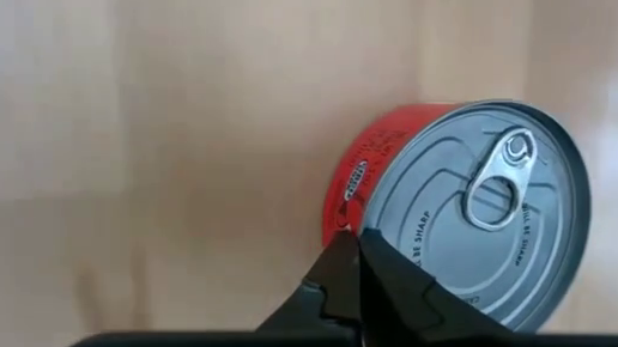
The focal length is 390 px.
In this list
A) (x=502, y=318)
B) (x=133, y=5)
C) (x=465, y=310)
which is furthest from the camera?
(x=502, y=318)

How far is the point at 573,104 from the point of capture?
15.6 centimetres

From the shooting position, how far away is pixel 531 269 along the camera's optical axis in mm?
130

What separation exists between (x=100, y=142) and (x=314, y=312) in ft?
0.27

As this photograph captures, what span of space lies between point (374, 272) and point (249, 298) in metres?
0.07

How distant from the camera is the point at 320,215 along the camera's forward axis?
0.13 meters

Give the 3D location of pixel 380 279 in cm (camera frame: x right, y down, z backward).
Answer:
(1.4, 2.1, -7.4)

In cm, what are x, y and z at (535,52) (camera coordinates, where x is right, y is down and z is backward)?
(8.6, -4.6, -14.7)

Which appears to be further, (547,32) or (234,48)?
(547,32)

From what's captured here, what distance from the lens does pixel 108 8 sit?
106 mm

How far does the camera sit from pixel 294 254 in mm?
132

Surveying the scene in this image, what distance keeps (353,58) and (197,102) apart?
0.169 feet

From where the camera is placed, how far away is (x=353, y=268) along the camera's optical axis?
0.259 feet

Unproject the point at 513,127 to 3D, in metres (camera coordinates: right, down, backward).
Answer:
(0.063, -0.014, -0.119)

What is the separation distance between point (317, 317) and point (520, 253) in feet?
0.32

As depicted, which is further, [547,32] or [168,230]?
[547,32]

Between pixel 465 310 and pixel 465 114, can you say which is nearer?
pixel 465 310

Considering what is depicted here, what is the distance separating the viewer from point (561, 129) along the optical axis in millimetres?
121

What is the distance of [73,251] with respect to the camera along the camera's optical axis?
0.11 metres

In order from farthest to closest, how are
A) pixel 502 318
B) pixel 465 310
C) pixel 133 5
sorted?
pixel 502 318, pixel 133 5, pixel 465 310

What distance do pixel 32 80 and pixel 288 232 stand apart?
8.3 centimetres

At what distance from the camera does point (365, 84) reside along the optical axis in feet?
0.42
